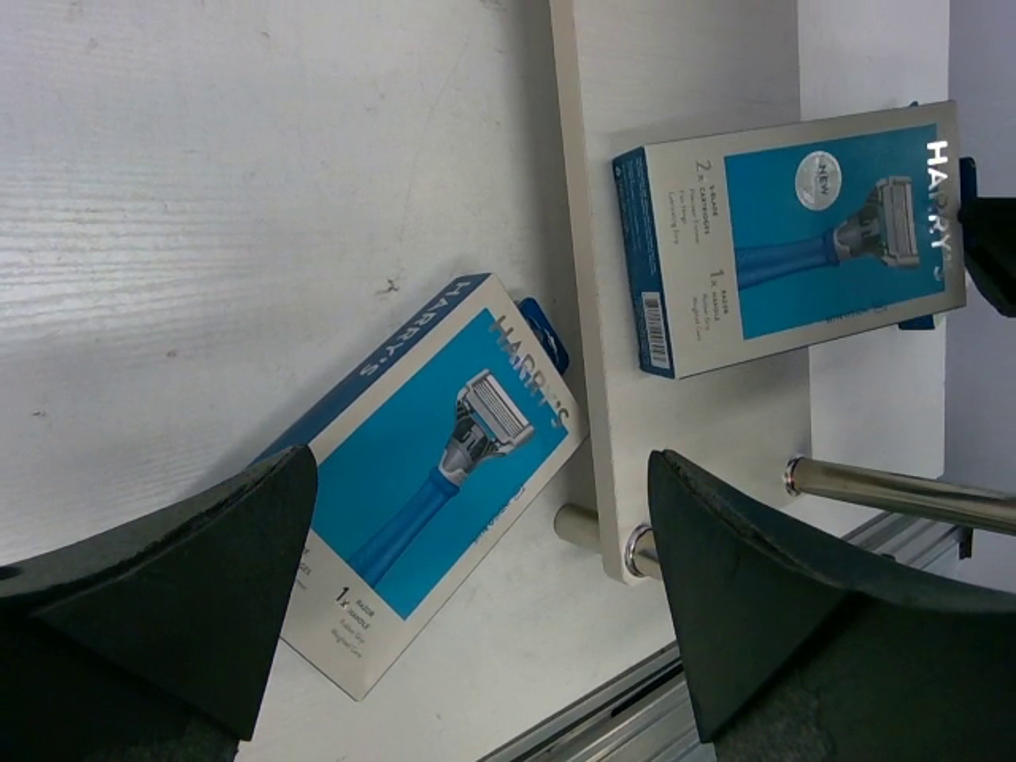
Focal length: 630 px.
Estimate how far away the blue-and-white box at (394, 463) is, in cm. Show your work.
True size ≈ 11.4 cm
Opposite edges: (321, 400), (491, 546)
Size in the image = √((491 - 321)² + (546 - 400)²) = 224 px
Depth = focal length · true size / size in the image = 630 · 11.4 / 224 = 32.1 cm
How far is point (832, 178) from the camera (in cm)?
32.0
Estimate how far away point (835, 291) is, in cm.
33.0
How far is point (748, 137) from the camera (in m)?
0.30
